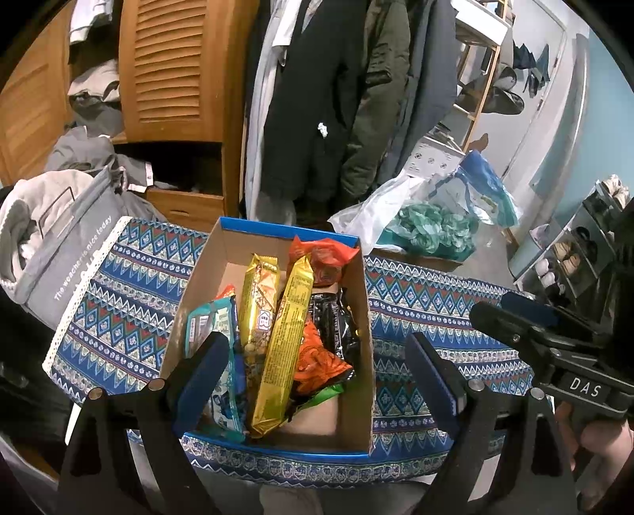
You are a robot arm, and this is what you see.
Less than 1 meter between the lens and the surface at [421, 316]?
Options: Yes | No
Yes
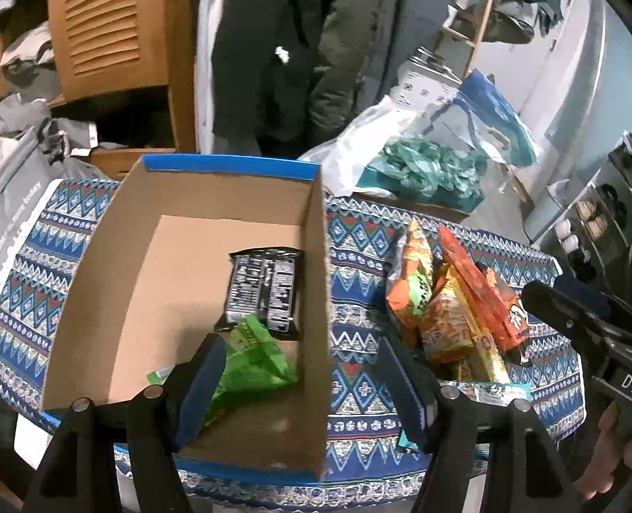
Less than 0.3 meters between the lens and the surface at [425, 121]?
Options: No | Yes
No
